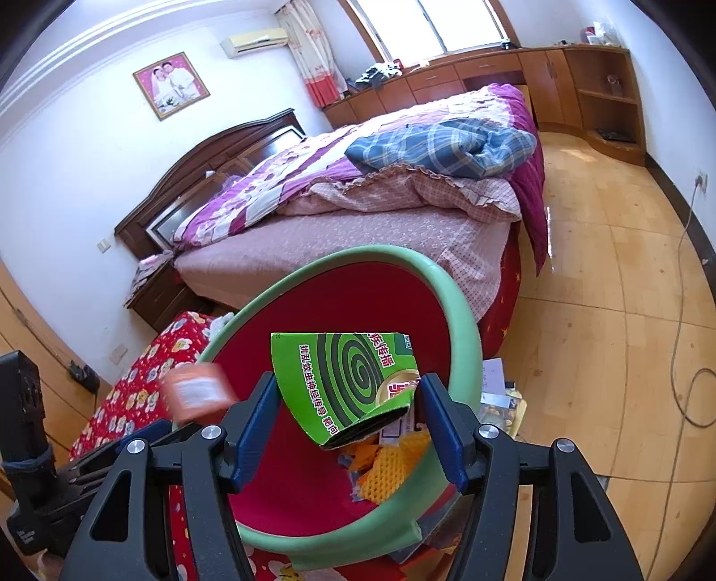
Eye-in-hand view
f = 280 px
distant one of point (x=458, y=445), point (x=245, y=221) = point (x=245, y=221)
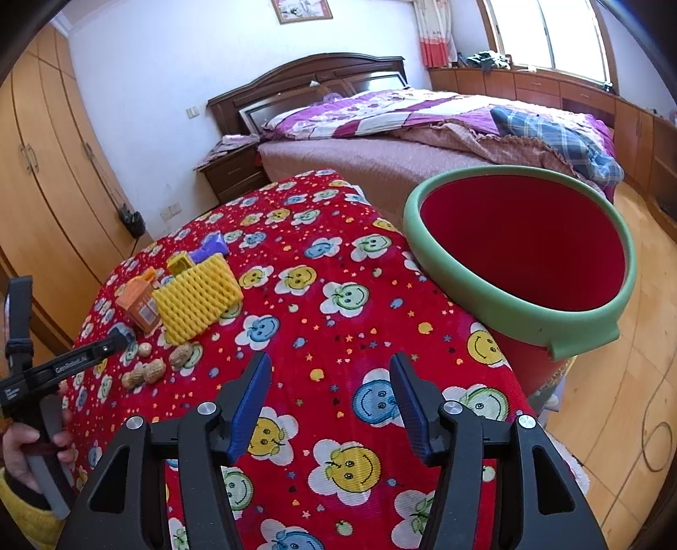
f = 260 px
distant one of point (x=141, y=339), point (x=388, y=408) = point (x=141, y=339)
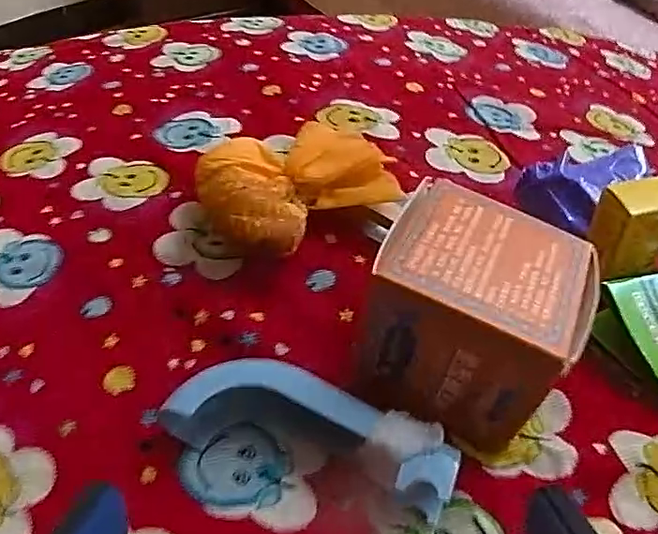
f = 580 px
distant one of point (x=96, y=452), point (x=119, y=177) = point (x=119, y=177)
